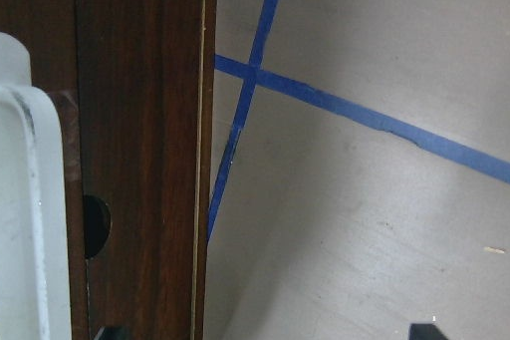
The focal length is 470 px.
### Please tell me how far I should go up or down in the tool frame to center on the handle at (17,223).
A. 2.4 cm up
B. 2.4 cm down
A

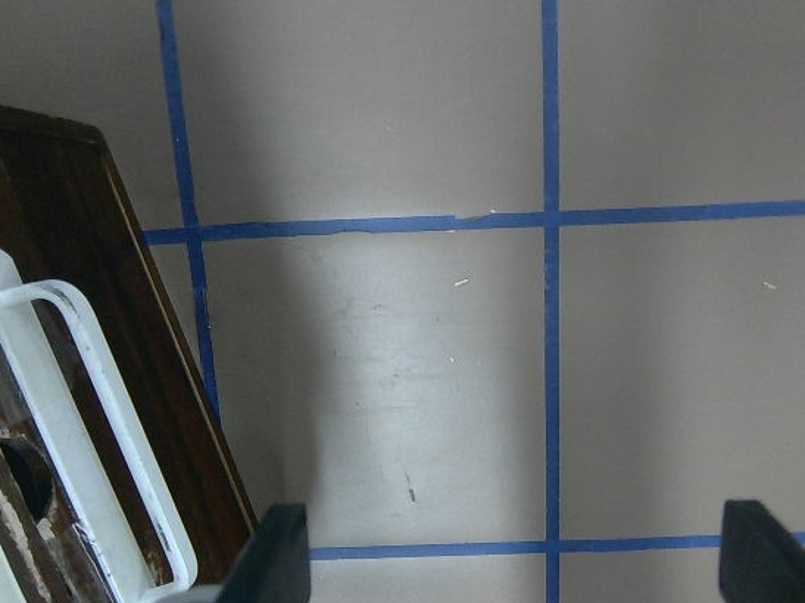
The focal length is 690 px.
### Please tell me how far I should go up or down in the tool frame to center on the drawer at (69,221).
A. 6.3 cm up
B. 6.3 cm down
A

